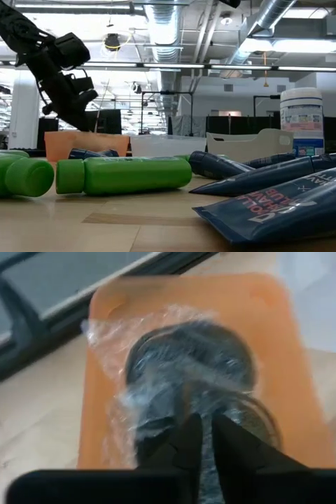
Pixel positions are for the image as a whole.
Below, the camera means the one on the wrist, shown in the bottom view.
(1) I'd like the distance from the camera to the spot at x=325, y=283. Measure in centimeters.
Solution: It's roughly 22.7 cm from the lens.
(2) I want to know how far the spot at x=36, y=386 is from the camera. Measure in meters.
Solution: 0.204 m or so.
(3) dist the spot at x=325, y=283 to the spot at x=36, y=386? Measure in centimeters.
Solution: Around 30.2 cm.
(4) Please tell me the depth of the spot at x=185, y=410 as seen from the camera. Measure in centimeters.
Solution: Depth: 12.6 cm.
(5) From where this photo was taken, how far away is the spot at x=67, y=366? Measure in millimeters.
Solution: Estimated at 209 mm.
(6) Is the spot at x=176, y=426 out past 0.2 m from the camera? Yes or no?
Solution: no
